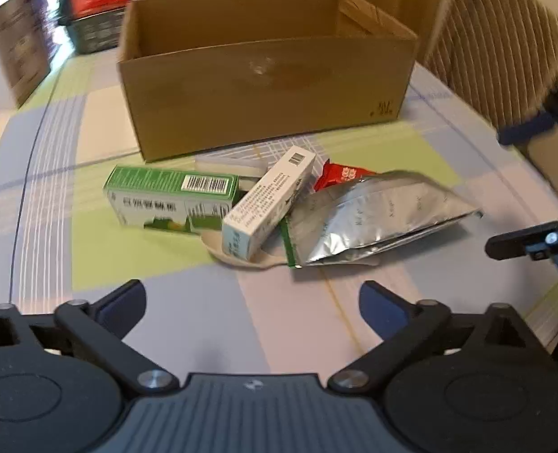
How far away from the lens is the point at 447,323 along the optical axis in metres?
0.085

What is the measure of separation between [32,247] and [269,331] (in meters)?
0.249

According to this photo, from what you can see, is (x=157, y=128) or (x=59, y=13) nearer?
(x=157, y=128)

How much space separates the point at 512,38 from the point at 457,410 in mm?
999

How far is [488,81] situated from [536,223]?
651mm

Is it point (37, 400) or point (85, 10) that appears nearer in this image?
point (37, 400)

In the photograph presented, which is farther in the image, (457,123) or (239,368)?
(457,123)

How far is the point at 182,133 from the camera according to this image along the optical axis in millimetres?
338

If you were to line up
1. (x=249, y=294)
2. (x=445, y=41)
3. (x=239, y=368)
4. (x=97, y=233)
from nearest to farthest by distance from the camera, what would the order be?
(x=239, y=368)
(x=249, y=294)
(x=97, y=233)
(x=445, y=41)

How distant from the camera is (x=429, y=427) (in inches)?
1.85

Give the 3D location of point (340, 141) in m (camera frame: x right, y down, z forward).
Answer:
(0.076, -0.104, 0.398)

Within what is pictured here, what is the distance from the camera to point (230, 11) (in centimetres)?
42.4

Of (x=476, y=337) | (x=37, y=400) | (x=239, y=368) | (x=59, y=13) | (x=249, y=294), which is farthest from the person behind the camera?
(x=59, y=13)

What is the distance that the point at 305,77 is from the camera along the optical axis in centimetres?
32.7

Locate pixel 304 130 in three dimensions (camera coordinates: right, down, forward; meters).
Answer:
(0.031, -0.115, 0.392)

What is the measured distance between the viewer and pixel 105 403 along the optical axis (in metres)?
0.050

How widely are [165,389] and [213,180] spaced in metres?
0.225

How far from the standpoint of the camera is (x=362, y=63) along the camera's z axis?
331 mm

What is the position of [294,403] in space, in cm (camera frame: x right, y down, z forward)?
(0.3, 3.3, 5.7)

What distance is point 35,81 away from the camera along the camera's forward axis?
16.98 inches

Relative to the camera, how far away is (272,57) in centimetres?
29.4

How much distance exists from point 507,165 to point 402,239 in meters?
0.281

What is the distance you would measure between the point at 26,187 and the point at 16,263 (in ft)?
0.364
